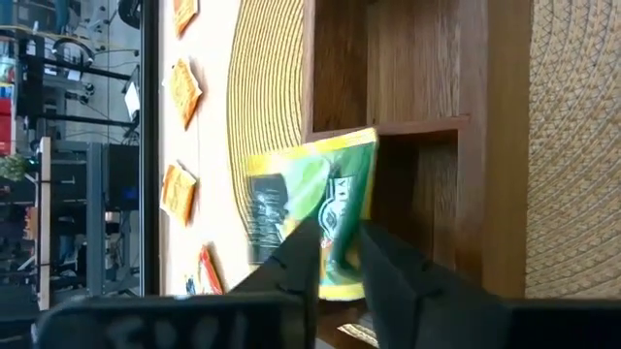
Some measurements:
1. Find the distance between the green-and-yellow square tea sachet at pixel (310, 218) and point (291, 36). Report lengths in inches.
6.8
2. What's the distance from my viewpoint to the green-and-yellow square tea sachet at pixel (310, 218), in inches?
4.2
3. What's the z-distance of point (343, 123) from the camera, in inches?
6.1
